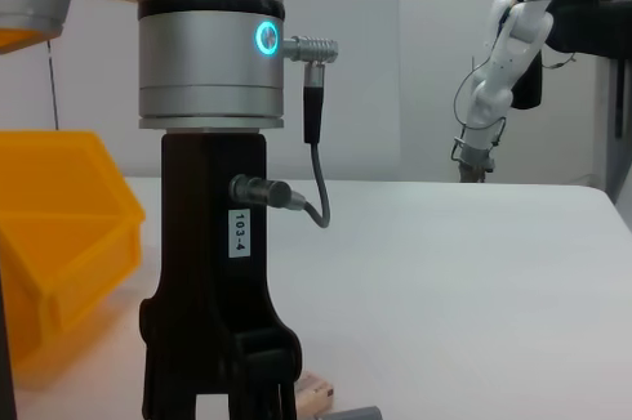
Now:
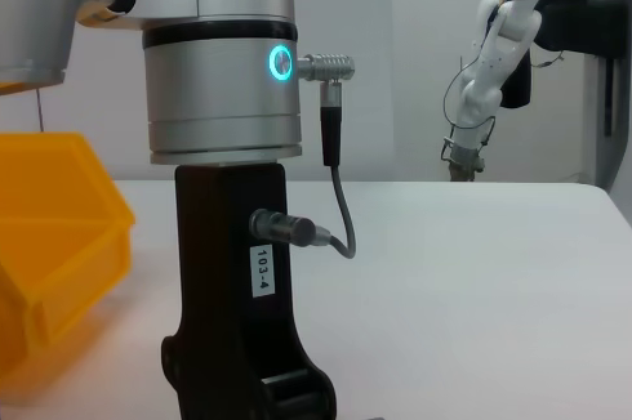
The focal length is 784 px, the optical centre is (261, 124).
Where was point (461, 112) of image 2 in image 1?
[471, 113]
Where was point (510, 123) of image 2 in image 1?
[520, 125]
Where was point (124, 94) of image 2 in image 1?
[137, 93]
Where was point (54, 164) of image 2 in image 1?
[69, 161]
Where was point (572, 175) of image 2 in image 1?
[582, 177]
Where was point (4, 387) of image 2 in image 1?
[19, 373]
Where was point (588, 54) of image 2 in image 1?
[600, 56]
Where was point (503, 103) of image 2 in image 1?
[514, 104]
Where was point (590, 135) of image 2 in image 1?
[600, 137]
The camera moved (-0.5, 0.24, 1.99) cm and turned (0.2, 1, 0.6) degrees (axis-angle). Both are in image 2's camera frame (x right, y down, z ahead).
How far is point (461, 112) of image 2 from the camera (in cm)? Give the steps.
Same point in image 1: (471, 113)
Lens distortion: small
Without the rotation = (471, 113) rotated by (-0.2, -1, -0.6) degrees = (456, 114)
Parallax in x = 456 - 461 = -5 px, too small to triangulate
Estimated depth ≈ 204.7 cm
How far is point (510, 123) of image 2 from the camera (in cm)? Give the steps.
Same point in image 1: (520, 125)
Lens distortion: small
Without the rotation = (520, 125) rotated by (-0.2, -1, -0.6) degrees = (505, 125)
Parallax in x = 505 - 510 = -5 px, too small to triangulate
Estimated depth ≈ 245.9 cm
